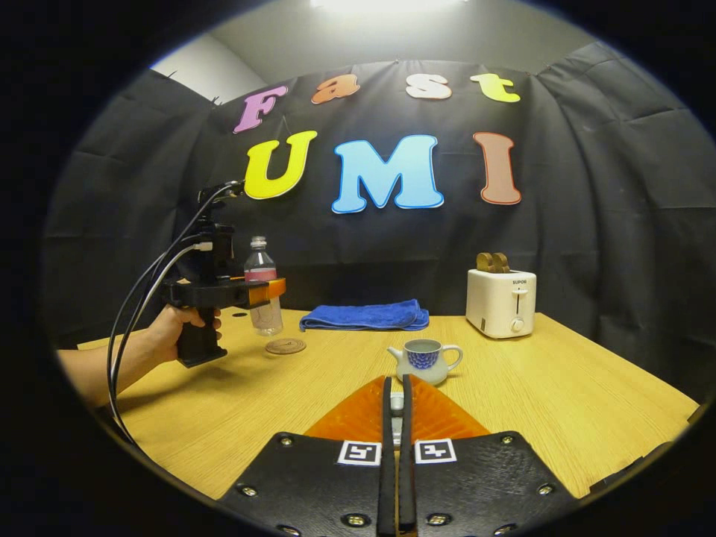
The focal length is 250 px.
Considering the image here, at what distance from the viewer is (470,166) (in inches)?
25.43

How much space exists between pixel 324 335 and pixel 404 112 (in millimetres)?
882

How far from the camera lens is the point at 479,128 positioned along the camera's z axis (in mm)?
631

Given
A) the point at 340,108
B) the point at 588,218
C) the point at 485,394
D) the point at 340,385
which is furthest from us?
the point at 340,108

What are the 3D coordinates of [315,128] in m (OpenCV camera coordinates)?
(-0.189, -0.609, 0.767)

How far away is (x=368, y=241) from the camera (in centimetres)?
72.3

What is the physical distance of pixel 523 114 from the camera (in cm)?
57.8

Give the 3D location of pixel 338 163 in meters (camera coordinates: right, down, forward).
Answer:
(-0.076, -0.401, 0.740)

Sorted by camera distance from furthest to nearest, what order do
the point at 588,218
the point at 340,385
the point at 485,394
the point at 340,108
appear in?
the point at 340,108, the point at 588,218, the point at 340,385, the point at 485,394

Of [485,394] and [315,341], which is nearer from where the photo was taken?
[485,394]

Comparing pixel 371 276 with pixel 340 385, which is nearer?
pixel 340 385

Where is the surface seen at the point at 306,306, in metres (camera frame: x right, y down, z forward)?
(-0.177, 0.144, 0.794)

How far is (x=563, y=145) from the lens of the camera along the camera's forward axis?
0.506 metres

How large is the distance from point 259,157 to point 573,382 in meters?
1.168

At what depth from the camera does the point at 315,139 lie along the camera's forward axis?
2.507 feet

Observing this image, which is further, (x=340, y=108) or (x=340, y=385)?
(x=340, y=108)

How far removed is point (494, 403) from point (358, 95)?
3.760 ft

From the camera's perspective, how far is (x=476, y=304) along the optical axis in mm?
531

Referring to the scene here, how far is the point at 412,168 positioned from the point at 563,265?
60.9 centimetres

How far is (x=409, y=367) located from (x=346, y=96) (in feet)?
3.518

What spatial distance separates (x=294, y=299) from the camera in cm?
80.2

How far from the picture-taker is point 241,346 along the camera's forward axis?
0.475m

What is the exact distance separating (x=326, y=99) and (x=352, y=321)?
98.9 centimetres
